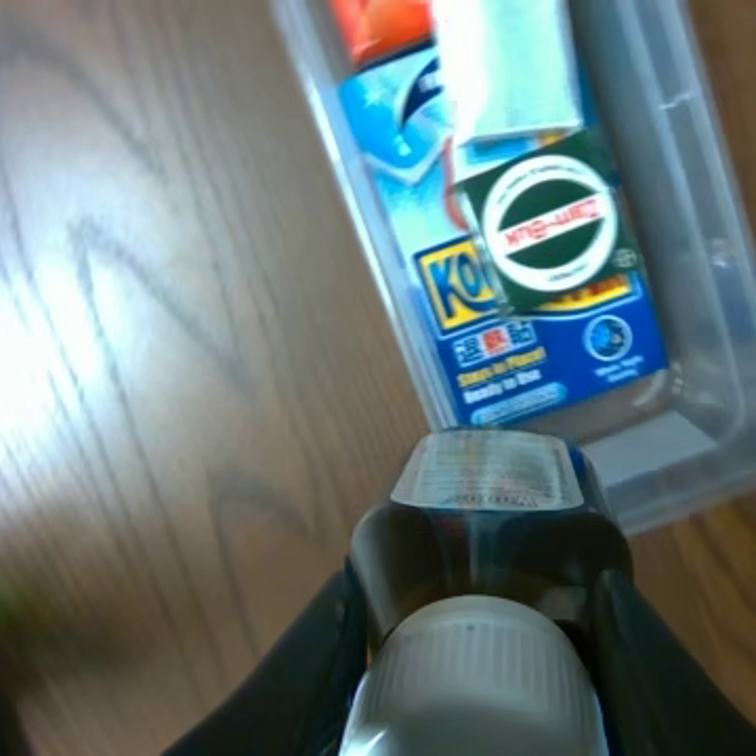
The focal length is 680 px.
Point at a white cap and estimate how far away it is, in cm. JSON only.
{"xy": [475, 689], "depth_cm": 6.8}
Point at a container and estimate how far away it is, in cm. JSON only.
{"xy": [685, 437], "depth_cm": 31.2}
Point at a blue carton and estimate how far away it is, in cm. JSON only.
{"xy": [532, 364], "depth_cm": 32.1}
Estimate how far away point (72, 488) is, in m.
0.349
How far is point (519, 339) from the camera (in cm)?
31.8
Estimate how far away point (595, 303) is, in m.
0.319
